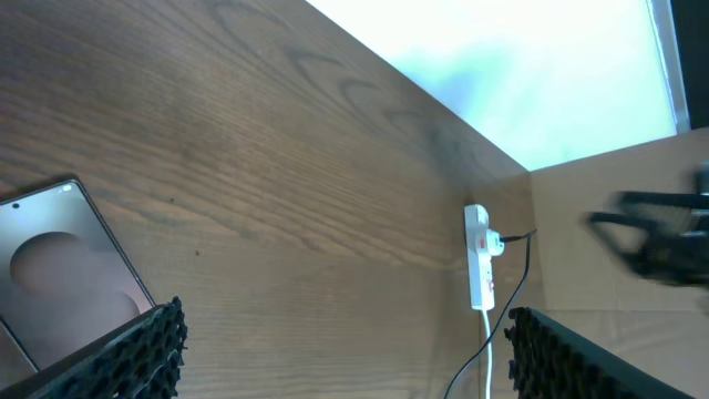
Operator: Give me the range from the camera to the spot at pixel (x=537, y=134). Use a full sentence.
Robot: From where the picture was taken, the spot at pixel (x=537, y=134) is about 35.4 inches away.
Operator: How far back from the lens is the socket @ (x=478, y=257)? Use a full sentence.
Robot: The picture puts the socket @ (x=478, y=257) at a depth of 27.7 inches.
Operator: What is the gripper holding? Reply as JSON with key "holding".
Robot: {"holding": null}
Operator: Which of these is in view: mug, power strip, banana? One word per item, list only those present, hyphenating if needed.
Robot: power-strip
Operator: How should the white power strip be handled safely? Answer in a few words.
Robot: Keep dry; don't pull its cords
